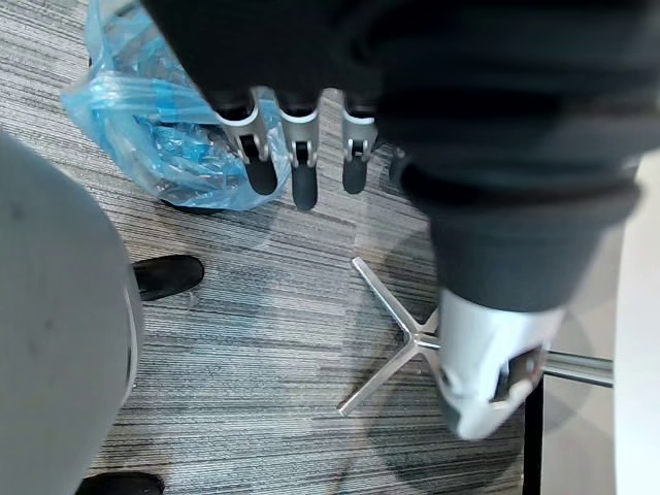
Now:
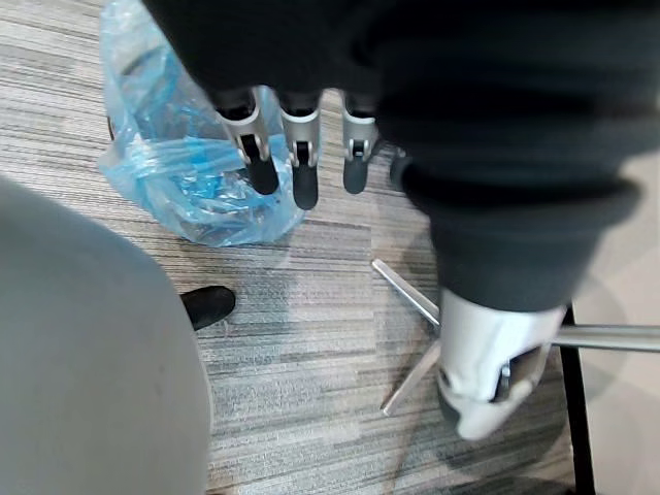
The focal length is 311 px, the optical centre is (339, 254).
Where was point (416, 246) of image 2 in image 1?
[398, 251]
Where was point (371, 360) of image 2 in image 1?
[335, 357]
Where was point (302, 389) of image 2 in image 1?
[260, 376]
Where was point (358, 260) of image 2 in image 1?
[338, 255]
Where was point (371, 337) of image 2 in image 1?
[339, 335]
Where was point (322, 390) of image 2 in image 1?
[280, 380]
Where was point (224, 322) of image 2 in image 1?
[189, 294]
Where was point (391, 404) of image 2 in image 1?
[348, 405]
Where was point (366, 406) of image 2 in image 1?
[323, 403]
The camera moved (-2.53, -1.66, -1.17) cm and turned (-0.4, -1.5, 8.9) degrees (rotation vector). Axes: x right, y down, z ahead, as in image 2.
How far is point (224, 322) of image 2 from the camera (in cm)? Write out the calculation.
Same point in image 1: (189, 294)
Lens distortion: small
Without the rotation = (189, 294) rotated by (0.4, 1.5, -8.9) degrees = (207, 313)
Parallax in x = 207 − 224 = -17 px
Pixels from centre = 207 − 339 = -132 px
Depth = (focal length × move right − pixels from centre × move ahead) ÷ parallax = (311 × (-2.53) − (-132) × (-1.17)) ÷ (-17) = (-786.83 − 154.44) ÷ (-17) = -941.27 ÷ (-17) = 55.4 cm
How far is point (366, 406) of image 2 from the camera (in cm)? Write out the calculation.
Same point in image 1: (323, 403)
Lens distortion: small
Without the rotation = (323, 403) rotated by (0.4, 1.5, -8.9) degrees = (354, 400)
Parallax in x = 354 − 366 = -12 px
Pixels from centre = 354 − 339 = 15 px
Depth = (focal length × move right − pixels from centre × move ahead) ÷ parallax = (311 × (-2.53) − 15 × (-1.17)) ÷ (-12) = (-786.83 − (-17.55)) ÷ (-12) = -769.28 ÷ (-12) = 64.1 cm
